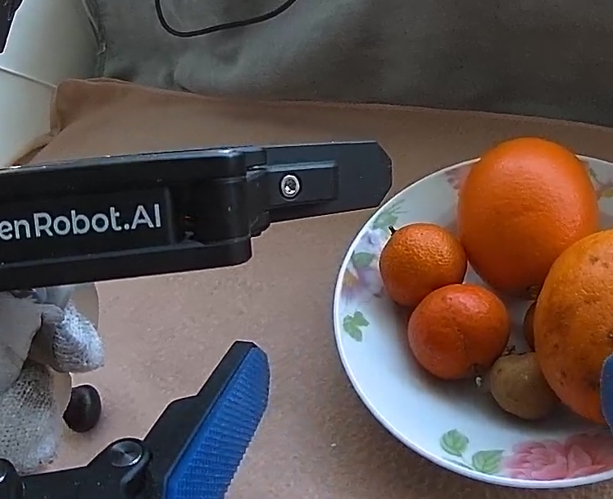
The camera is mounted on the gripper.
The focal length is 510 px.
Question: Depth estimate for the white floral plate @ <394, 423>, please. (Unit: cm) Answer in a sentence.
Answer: The estimated depth of the white floral plate @ <394, 423> from the camera is 17.1 centimetres.

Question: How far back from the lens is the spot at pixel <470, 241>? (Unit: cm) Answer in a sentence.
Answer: Measured from the camera, the spot at pixel <470, 241> is 20.7 centimetres away.

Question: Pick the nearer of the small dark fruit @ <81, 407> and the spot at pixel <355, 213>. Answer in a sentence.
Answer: The nearer to the camera, of the small dark fruit @ <81, 407> and the spot at pixel <355, 213>, is the small dark fruit @ <81, 407>.

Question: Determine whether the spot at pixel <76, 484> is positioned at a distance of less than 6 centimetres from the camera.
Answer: no

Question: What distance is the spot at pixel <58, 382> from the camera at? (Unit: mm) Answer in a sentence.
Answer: The estimated depth of the spot at pixel <58, 382> from the camera is 142 millimetres.

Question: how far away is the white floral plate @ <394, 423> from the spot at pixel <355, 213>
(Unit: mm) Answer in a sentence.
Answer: The spot at pixel <355, 213> and the white floral plate @ <394, 423> are 153 millimetres apart.

